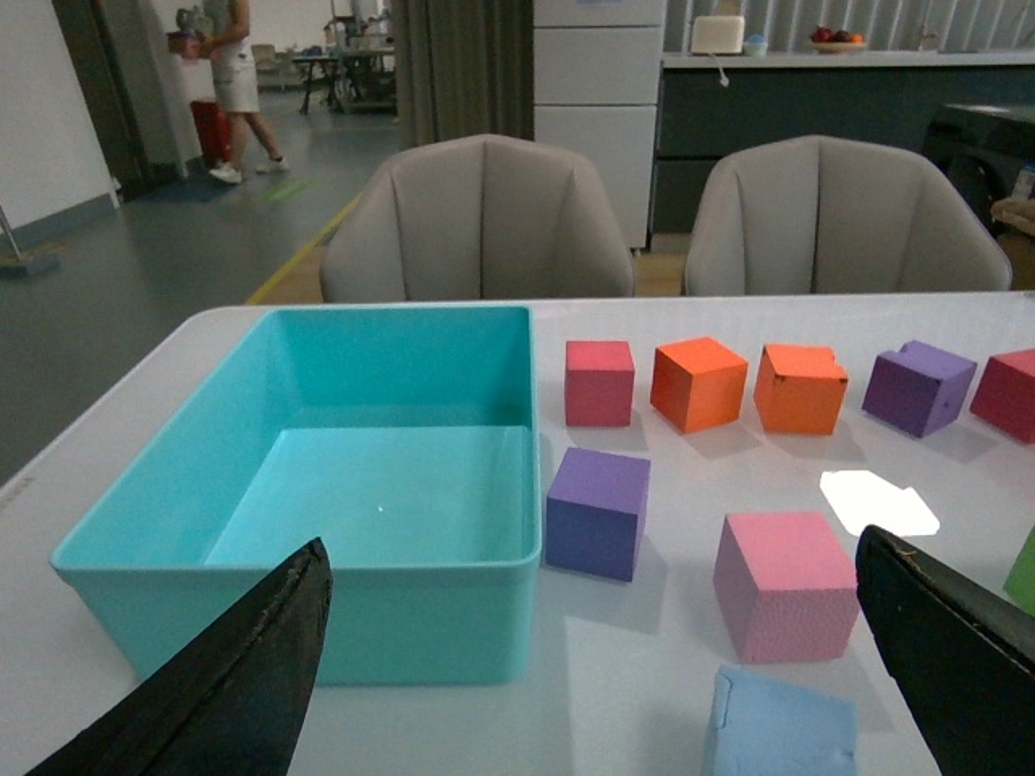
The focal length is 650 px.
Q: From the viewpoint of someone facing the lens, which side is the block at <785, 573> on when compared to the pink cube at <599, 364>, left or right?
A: Left.
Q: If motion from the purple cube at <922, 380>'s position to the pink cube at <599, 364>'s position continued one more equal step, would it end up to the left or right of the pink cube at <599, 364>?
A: Left.
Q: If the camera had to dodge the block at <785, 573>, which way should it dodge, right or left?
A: Left.
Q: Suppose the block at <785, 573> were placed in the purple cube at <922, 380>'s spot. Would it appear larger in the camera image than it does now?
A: No.
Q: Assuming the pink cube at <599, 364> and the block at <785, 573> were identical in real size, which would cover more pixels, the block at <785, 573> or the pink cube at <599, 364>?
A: The block.
